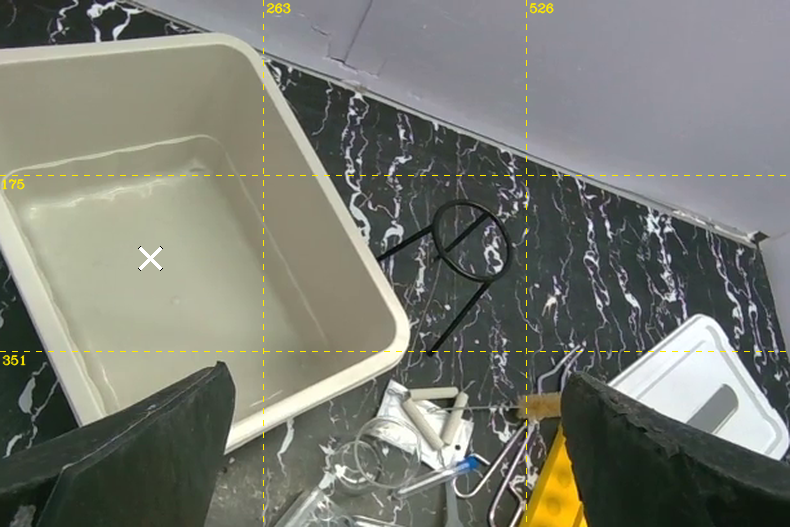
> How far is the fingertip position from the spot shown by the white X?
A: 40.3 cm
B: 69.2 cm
A
